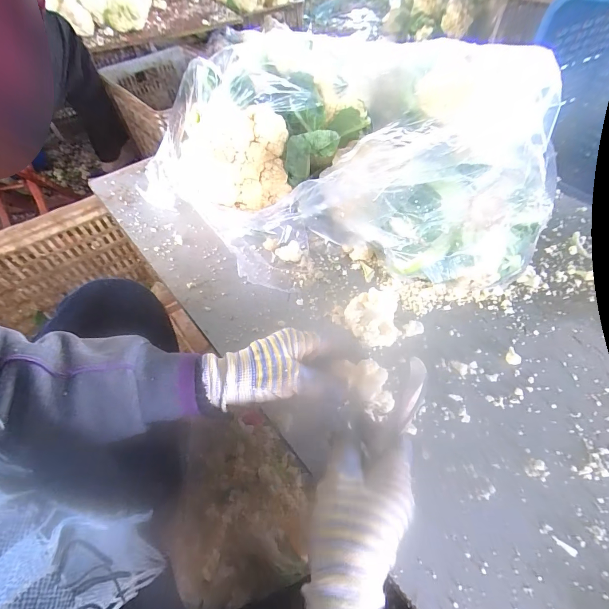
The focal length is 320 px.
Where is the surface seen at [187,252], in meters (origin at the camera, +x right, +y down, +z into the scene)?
(-0.180, -0.080, 0.493)

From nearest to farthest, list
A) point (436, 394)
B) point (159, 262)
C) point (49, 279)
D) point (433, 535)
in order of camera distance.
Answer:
point (433, 535) → point (436, 394) → point (159, 262) → point (49, 279)

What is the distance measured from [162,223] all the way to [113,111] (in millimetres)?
913

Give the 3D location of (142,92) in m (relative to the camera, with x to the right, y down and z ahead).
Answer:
(-0.632, -0.827, 1.247)

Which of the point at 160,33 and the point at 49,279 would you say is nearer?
the point at 49,279

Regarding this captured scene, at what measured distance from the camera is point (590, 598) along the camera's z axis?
0.784 feet

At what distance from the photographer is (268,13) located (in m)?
1.48

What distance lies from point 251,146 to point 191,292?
0.21m

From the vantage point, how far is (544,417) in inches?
12.64

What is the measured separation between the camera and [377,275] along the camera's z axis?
0.44 m

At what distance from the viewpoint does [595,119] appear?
777 millimetres

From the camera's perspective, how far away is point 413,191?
348mm

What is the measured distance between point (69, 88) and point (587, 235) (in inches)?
55.83

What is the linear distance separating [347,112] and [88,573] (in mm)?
552

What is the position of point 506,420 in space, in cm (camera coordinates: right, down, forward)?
(20.2, 11.6, 32.0)

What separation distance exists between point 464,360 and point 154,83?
4.933 ft

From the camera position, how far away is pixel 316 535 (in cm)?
20.5

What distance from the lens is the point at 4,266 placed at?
2.082ft

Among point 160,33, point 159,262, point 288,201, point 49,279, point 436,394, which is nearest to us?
point 436,394

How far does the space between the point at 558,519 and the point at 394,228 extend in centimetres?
30.9

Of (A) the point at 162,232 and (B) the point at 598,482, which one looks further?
(A) the point at 162,232

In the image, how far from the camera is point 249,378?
0.28m

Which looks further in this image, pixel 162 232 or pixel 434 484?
pixel 162 232
